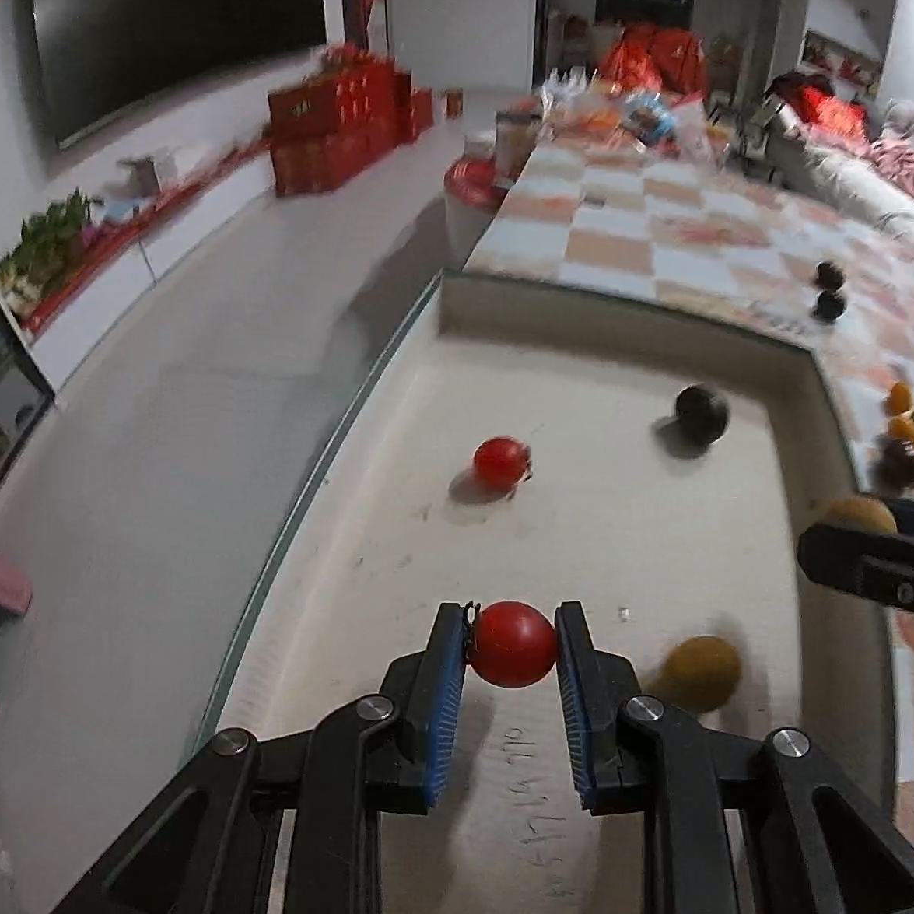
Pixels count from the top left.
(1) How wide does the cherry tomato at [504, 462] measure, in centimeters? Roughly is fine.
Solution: 2
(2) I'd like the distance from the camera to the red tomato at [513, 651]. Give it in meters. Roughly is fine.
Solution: 0.11
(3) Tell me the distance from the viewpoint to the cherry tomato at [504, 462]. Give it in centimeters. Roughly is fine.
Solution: 18
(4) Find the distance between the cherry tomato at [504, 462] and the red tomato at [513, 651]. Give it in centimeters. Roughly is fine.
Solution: 9
